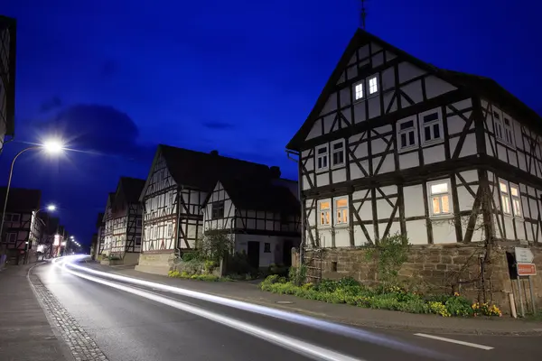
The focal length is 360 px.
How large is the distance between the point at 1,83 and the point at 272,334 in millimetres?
22385

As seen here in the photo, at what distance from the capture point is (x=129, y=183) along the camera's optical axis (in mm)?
55781

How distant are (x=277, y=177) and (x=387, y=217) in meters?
29.9

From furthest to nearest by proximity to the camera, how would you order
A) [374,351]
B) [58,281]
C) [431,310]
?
[58,281] > [431,310] > [374,351]

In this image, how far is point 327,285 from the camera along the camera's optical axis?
57.8ft

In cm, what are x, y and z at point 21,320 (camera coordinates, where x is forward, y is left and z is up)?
(1023, 716, -403)

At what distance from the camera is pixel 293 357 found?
6.93 m

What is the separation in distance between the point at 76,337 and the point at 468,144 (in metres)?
14.9

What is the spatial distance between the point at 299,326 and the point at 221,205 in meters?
24.2

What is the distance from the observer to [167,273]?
3347 centimetres

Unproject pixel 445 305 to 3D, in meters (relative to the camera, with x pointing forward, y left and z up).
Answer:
(12.86, -6.30, -4.51)

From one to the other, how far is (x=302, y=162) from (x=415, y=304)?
1130cm

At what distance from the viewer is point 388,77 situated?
18.2 metres

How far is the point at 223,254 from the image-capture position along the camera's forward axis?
92.7ft

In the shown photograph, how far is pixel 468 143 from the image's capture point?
14.6m

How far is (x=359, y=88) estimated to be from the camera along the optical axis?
1956 centimetres

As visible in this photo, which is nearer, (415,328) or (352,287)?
(415,328)

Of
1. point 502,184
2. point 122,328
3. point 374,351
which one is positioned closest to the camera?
point 374,351

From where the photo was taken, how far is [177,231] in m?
35.2

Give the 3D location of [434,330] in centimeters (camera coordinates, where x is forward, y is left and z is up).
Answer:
(1018, -465, -429)

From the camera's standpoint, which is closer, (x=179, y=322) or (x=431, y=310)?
(x=179, y=322)

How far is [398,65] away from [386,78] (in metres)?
0.86

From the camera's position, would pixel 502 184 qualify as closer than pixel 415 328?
No
